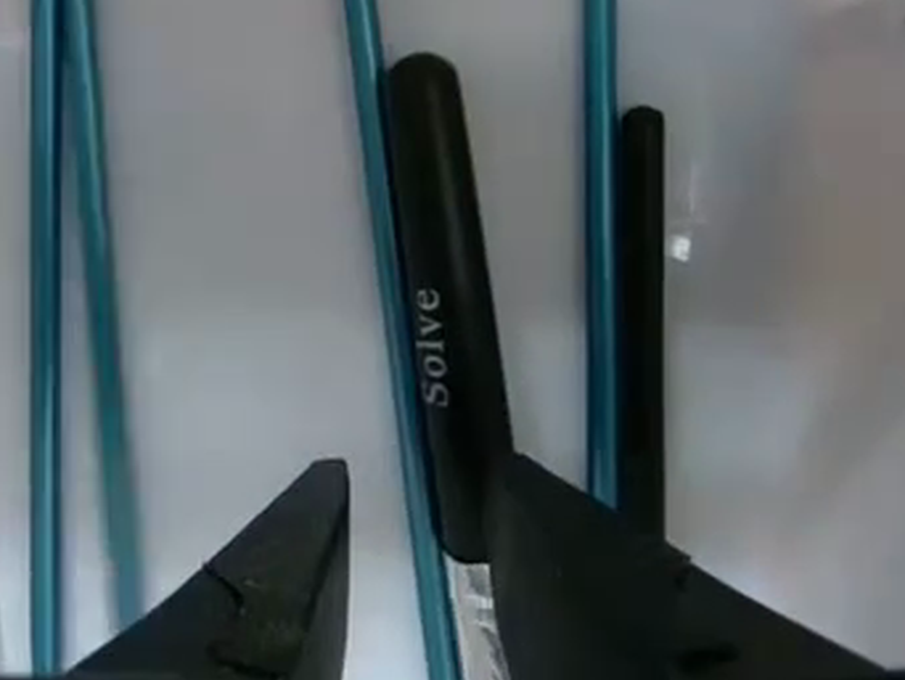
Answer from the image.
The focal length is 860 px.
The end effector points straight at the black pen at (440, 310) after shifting 0.4 centimetres to the right and 2.0 centimetres up.
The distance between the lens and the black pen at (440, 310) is 11.5 centimetres.
